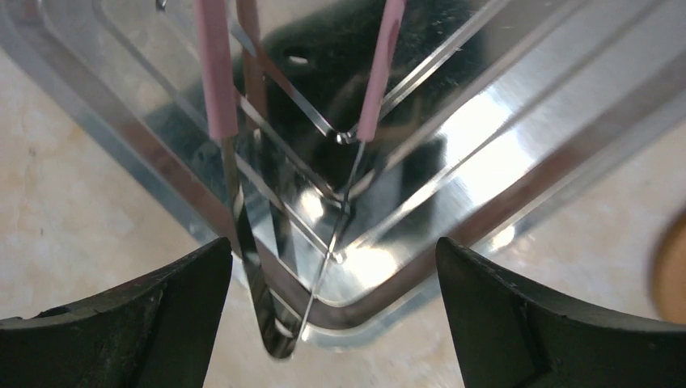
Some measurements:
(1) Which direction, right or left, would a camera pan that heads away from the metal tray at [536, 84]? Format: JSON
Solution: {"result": "left"}
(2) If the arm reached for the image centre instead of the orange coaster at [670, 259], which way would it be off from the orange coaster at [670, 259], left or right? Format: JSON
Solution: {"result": "left"}
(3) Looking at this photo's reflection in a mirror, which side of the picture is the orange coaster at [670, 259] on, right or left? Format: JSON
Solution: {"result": "left"}
